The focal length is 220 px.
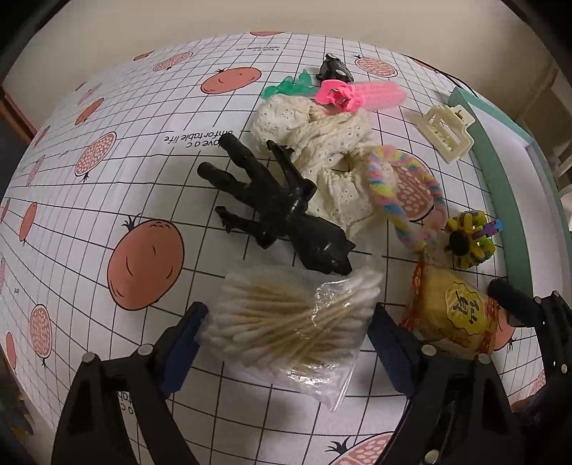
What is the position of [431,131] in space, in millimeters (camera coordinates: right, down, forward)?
(138, -109, 153)

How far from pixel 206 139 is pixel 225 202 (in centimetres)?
6.8

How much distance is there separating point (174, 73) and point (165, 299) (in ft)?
1.001

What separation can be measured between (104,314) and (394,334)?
0.183 meters

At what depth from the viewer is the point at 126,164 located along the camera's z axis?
0.512 feet

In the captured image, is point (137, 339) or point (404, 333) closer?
point (404, 333)

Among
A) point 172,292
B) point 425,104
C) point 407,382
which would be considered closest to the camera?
point 407,382

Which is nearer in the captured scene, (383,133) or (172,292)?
(172,292)

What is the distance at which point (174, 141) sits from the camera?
0.529 ft

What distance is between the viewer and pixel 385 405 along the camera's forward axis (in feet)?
0.323

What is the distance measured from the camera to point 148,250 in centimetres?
13.0

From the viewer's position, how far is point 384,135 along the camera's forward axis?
0.161m

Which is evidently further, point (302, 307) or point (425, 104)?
point (425, 104)

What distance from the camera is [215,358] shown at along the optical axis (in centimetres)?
11.0

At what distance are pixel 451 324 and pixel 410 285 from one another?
3.8 cm

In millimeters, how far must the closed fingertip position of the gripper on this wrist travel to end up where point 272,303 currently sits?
38

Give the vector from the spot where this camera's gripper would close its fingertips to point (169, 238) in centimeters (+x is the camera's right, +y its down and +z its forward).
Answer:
(-7.7, -4.0, 0.2)

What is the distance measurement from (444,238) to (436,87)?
26.9 centimetres

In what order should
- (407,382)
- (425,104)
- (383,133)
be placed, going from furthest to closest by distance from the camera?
(425,104)
(383,133)
(407,382)

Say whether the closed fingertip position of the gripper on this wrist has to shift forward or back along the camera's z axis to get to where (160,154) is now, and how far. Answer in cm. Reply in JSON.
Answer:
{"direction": "forward", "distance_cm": 2.6}

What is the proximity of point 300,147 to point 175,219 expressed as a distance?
9.4 cm

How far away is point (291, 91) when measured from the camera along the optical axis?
0.166 metres

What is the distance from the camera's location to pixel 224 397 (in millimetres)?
102

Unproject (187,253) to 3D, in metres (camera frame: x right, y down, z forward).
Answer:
(-0.062, 0.005, 0.129)

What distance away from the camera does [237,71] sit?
0.651 feet

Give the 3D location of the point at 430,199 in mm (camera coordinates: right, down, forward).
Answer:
(113, -37, 141)

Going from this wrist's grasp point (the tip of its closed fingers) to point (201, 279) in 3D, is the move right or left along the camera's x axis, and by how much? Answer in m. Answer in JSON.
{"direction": "left", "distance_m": 0.050}
